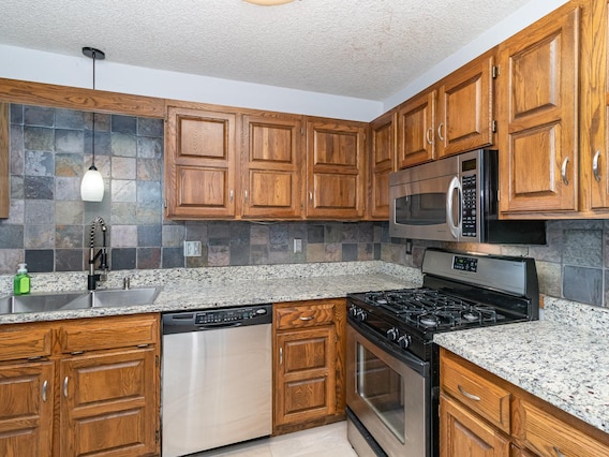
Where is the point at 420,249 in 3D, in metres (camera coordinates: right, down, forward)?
(0.91, 0.16, 2.56)

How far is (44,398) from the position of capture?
171cm

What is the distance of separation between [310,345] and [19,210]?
2131mm

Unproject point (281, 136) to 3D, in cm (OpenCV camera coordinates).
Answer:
(-17, -68, 243)

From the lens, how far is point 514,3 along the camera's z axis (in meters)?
1.68

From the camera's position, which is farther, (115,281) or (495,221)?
(115,281)

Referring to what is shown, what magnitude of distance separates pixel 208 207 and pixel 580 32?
2070 mm

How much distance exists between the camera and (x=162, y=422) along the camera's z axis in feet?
6.22

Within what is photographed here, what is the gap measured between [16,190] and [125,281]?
2.98ft

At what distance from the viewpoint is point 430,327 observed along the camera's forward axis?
1458 millimetres

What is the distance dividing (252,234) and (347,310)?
102 centimetres

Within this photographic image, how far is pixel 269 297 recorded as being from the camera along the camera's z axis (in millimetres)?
2084

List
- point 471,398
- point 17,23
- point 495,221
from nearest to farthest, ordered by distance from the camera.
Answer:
point 471,398
point 495,221
point 17,23

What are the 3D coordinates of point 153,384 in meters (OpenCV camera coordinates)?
(-0.86, 0.89, 1.88)

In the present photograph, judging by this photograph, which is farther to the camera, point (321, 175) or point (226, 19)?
point (321, 175)

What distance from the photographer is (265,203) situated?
2390mm

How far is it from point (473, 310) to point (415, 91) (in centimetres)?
175

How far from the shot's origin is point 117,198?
2.39 meters

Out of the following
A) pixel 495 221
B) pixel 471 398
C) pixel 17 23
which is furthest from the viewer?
pixel 17 23

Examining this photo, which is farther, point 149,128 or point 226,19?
point 149,128

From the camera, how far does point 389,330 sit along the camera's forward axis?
5.42ft

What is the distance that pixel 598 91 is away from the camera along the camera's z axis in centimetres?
111

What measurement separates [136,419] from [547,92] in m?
2.57
